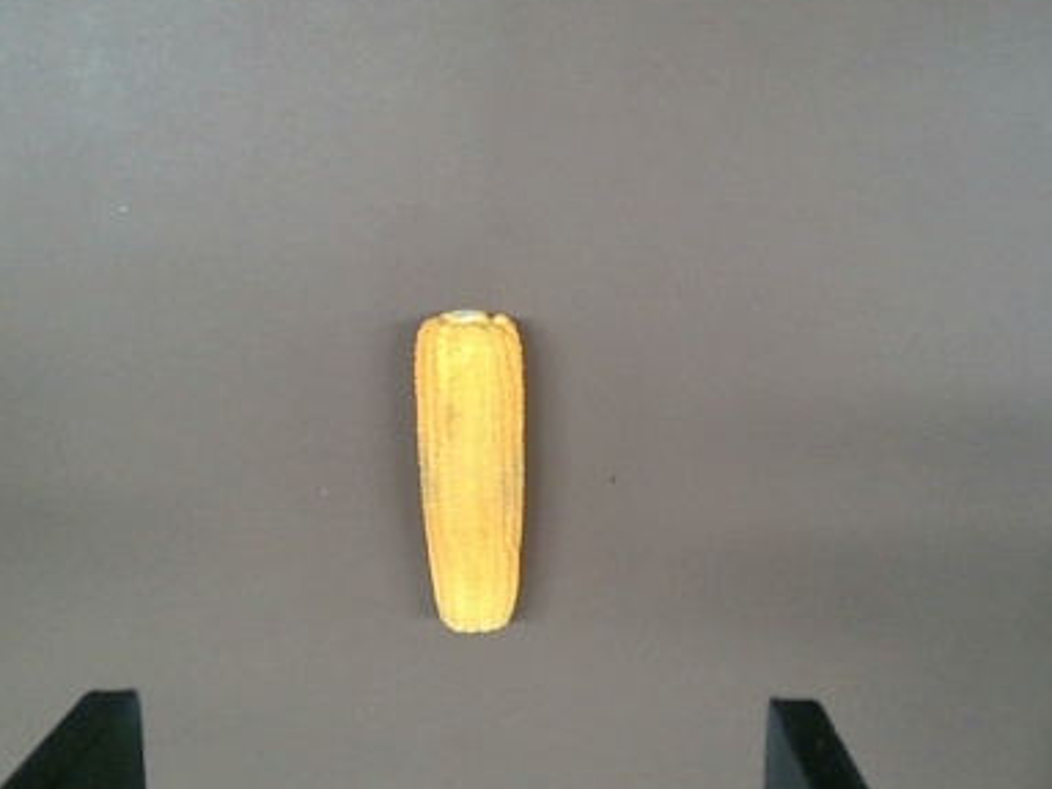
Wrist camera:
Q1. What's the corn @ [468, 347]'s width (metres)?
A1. roughly 0.048 meters

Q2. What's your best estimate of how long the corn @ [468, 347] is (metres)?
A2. roughly 0.156 meters

